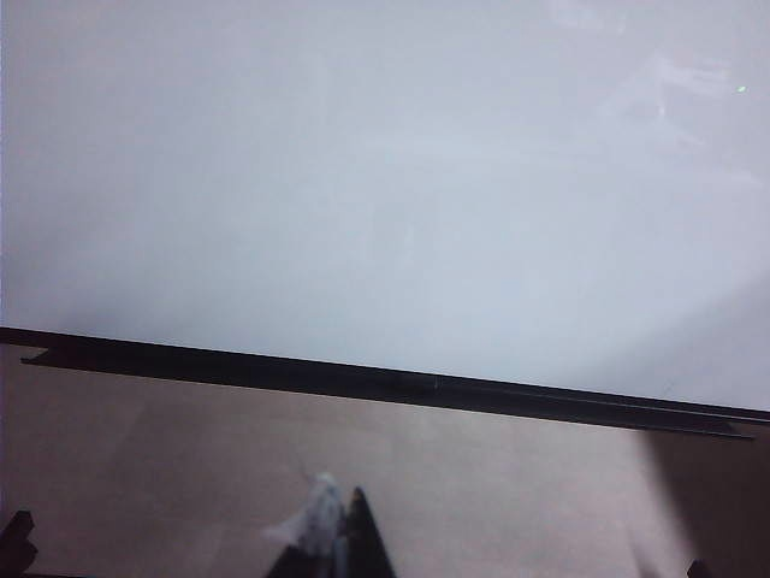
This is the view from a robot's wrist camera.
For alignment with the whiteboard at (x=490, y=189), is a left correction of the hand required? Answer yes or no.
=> No.
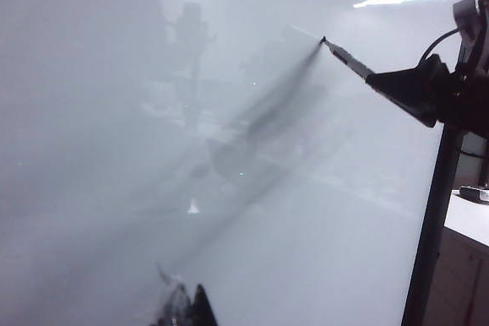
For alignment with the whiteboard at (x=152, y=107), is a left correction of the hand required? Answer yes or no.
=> Yes.
